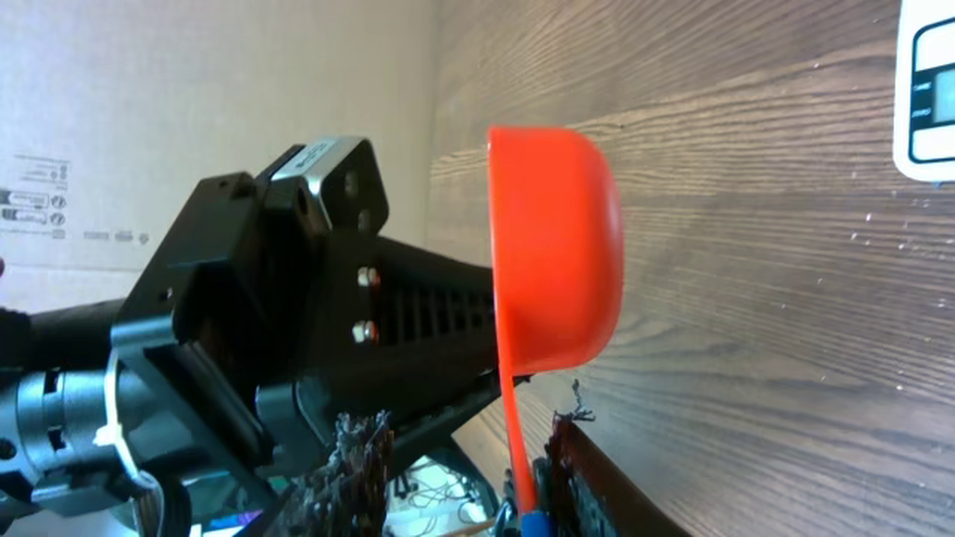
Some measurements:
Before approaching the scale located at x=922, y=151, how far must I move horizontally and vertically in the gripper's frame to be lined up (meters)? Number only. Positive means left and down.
[-0.188, -0.031]
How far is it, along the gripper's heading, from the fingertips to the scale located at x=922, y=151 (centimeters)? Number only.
13.4
